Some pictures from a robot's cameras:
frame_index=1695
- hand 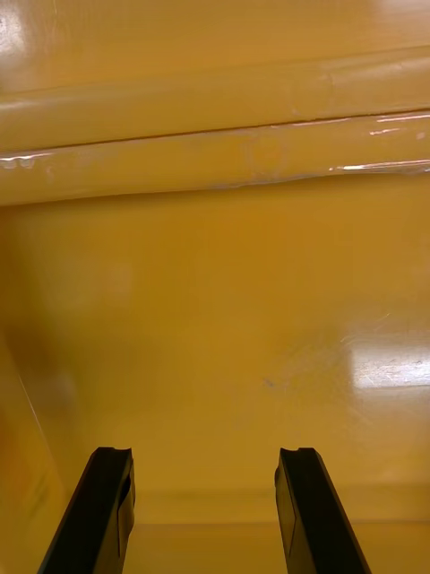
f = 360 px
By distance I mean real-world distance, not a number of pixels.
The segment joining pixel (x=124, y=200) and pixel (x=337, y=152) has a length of one hundred six millimetres.
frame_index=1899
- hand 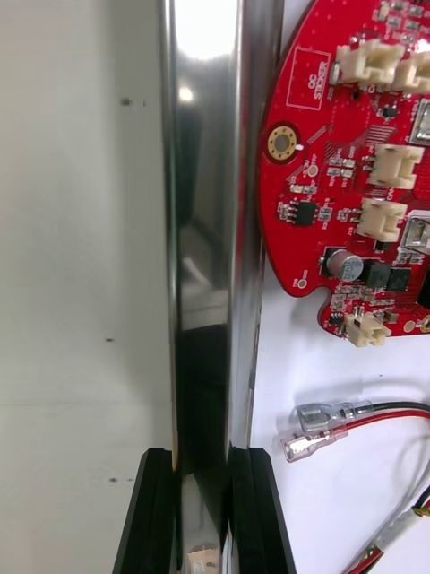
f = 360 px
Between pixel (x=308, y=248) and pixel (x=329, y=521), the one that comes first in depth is pixel (x=308, y=248).
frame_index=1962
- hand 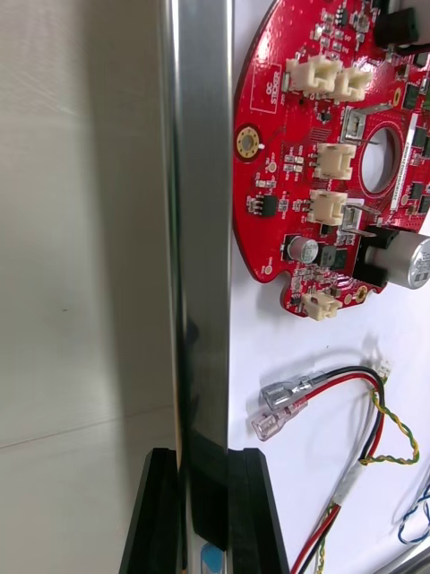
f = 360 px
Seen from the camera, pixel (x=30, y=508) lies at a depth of one hundred twenty-two millimetres.
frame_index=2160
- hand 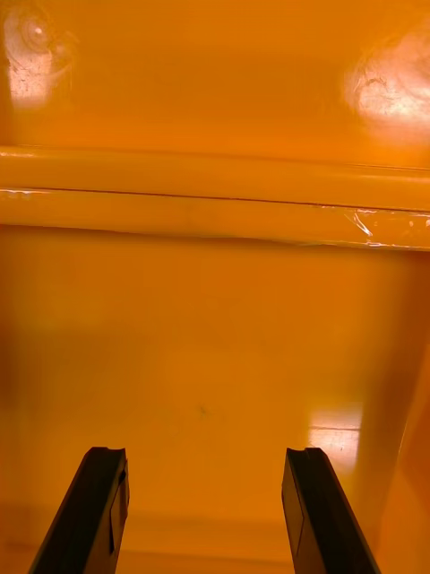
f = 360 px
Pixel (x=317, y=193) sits one hundred forty-three millimetres from the camera.
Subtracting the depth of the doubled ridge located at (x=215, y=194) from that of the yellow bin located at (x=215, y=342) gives eighty-seven millimetres.
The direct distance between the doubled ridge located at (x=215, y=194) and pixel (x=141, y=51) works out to one hundred three millimetres.
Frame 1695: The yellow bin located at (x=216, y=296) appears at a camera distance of one hundred ninety-five millimetres.
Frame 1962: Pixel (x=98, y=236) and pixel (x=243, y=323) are sixty-three millimetres apart.
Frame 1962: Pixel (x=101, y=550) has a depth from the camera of one hundred forty-one millimetres.
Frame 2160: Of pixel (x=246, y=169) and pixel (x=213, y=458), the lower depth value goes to pixel (x=246, y=169).
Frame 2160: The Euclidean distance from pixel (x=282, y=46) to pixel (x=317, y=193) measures ninety-five millimetres.
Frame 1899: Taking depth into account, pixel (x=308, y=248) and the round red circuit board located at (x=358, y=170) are twenty-seven millimetres apart.
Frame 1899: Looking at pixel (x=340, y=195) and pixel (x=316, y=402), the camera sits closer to pixel (x=340, y=195).
